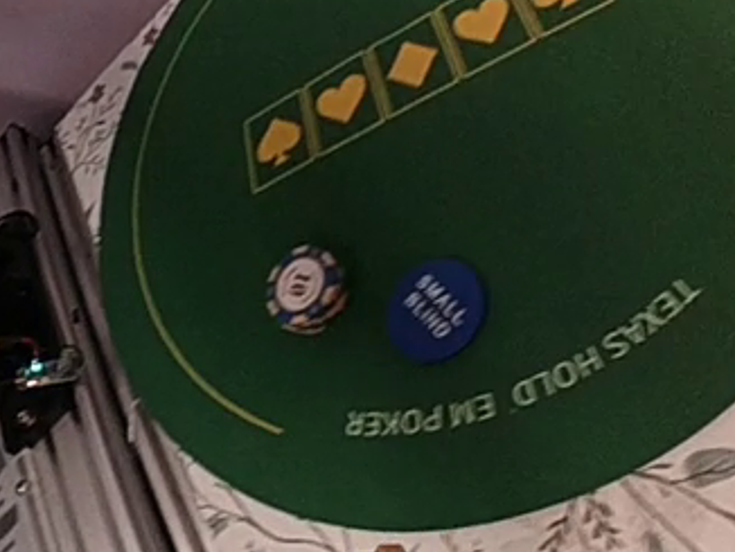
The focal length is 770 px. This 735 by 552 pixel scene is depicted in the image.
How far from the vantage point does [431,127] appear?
0.383 meters

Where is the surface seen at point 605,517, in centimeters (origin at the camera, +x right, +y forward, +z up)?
(9.2, 27.6, -9.1)

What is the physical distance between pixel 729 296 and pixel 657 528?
92mm

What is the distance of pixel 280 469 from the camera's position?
0.357m

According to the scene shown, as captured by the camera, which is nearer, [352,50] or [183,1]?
[352,50]

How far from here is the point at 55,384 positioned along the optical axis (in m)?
0.461

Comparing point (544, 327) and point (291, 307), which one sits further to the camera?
point (291, 307)

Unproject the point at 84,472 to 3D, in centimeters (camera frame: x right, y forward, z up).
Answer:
(-16.8, 42.8, -11.8)

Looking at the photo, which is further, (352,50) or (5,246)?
(5,246)

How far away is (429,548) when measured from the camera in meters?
0.307

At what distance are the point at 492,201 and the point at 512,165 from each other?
0.020 metres

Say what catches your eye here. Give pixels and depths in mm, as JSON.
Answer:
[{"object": "green mat", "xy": [589, 201], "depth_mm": 324}]

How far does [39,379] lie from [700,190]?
40.0 cm

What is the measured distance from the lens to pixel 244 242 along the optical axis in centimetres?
42.3

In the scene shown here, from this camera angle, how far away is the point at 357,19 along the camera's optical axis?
44.2 centimetres

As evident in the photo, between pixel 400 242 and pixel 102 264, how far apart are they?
0.222 m

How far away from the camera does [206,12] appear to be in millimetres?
531

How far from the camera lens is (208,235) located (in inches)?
17.35
